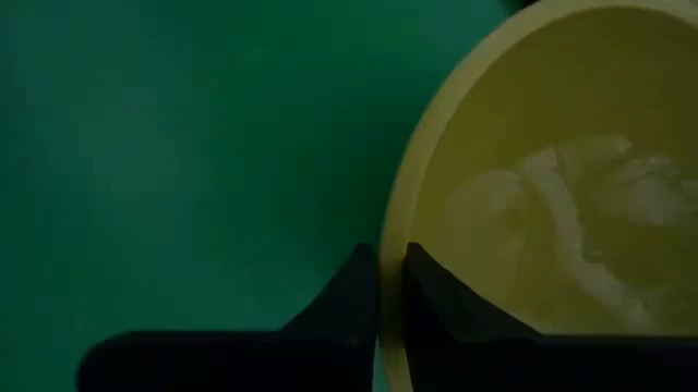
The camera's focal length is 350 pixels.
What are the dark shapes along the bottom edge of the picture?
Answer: They are the fingers of a gripper.
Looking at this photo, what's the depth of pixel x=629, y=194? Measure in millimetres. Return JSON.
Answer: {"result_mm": 136}
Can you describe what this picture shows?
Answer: In a dimly lit close-up, the dark fingers of a gripper are at the rim of a yellow bowl, with a plain green surface beside it.
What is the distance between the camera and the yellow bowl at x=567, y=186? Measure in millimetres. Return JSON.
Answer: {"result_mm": 137}
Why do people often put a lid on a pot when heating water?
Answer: A lid keeps the heat in, so the water boils sooner.
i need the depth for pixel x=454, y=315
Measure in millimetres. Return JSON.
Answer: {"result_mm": 64}
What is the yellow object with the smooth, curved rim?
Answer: It looks like a bowl.
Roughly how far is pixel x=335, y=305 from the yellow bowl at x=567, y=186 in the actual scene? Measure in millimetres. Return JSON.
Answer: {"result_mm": 114}
